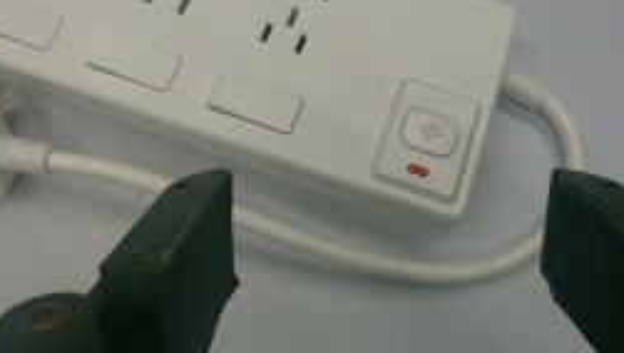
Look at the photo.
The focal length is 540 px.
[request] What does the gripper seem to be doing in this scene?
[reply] Approaching a power strip
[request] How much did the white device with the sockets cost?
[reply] The photo doesn't show its price, so I can't tell.
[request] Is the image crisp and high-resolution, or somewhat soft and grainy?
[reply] The image is somewhat soft and grainy, with limited fine detail.
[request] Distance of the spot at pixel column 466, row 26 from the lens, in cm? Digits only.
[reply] 19.2
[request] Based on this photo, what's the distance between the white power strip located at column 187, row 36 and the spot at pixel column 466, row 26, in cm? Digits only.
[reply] 9.9
